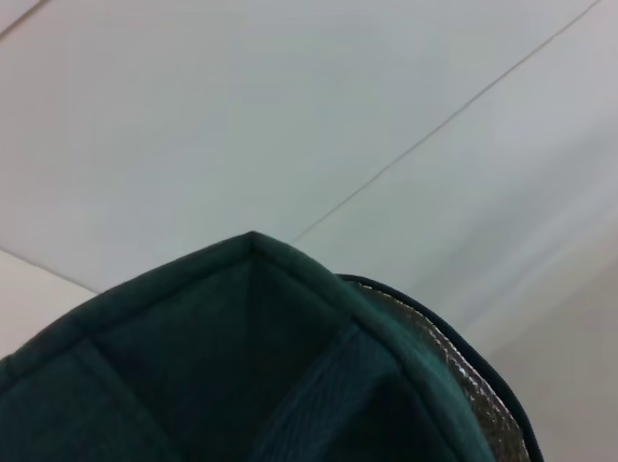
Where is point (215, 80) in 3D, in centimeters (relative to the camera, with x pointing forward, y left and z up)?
(45.6, 6.5, 10.5)

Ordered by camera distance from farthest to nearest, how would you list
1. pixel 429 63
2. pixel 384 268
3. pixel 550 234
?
pixel 550 234 → pixel 384 268 → pixel 429 63

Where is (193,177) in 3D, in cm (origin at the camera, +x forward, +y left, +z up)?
(51.7, 9.1, 4.3)

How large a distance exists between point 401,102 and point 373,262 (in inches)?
10.36

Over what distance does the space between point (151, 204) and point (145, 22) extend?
162 millimetres

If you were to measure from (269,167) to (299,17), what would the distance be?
0.142 meters

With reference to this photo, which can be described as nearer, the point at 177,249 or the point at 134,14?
the point at 134,14

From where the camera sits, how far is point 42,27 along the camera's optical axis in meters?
0.363

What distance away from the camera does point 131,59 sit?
1.342 ft

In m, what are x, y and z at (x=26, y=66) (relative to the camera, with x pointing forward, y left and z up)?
(0.375, 0.160, 0.094)

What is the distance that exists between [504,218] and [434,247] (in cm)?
13.0

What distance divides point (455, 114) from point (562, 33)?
0.427 ft

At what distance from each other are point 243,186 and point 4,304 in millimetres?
211

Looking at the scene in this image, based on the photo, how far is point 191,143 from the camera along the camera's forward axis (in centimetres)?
49.0

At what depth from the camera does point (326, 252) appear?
2.373ft

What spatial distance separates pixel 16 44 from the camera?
14.27 inches

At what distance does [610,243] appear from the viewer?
1.358m

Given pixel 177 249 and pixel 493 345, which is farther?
pixel 493 345

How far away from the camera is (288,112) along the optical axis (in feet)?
1.710

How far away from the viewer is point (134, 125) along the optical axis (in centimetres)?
44.8

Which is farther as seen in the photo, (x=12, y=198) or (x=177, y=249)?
(x=177, y=249)

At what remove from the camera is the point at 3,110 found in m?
0.388

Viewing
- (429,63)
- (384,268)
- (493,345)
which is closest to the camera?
(429,63)
